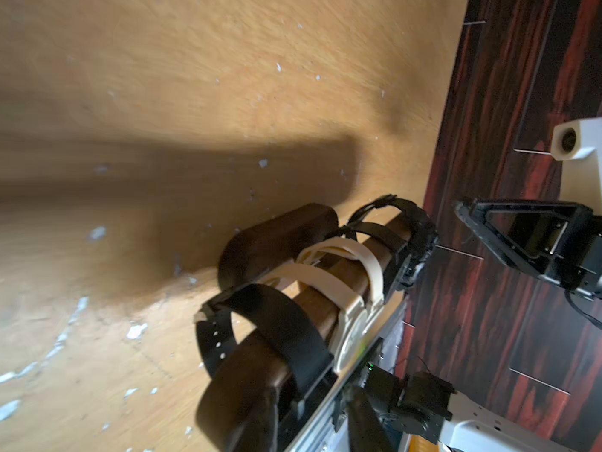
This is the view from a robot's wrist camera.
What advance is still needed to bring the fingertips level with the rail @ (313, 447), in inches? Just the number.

7.1

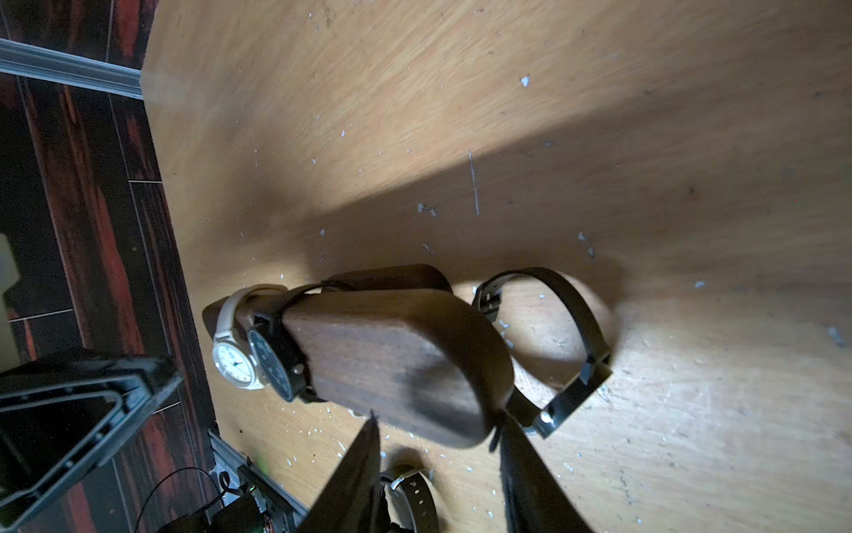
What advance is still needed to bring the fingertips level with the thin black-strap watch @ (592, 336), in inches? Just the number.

1.2

